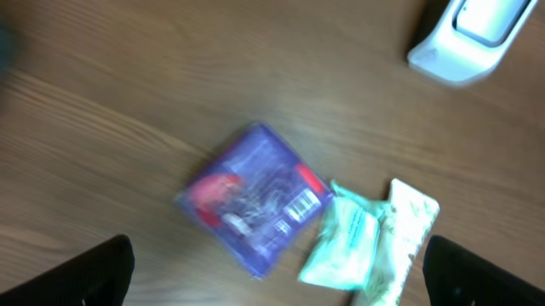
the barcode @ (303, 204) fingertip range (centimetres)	20.3
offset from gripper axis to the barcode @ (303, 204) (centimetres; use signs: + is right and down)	[3.2, 10.6]
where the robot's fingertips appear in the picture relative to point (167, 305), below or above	above
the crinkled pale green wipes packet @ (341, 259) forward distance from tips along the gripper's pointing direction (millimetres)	173
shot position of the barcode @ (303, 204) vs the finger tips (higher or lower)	higher
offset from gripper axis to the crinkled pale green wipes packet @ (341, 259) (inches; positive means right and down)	[3.3, 7.5]
